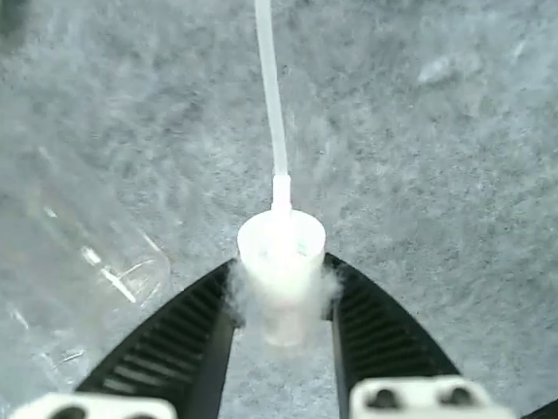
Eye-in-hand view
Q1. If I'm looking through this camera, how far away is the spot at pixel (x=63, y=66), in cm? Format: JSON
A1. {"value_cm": 15.1}

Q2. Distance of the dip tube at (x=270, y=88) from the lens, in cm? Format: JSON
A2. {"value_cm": 15.3}

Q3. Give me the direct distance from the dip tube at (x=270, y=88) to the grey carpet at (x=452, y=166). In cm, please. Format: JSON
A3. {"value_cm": 7.6}

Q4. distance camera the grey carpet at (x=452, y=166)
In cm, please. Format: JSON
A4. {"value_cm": 16.9}

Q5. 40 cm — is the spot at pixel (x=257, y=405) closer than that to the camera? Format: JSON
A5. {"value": true}

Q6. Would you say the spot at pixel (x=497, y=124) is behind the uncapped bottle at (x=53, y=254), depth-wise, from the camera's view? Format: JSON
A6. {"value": false}

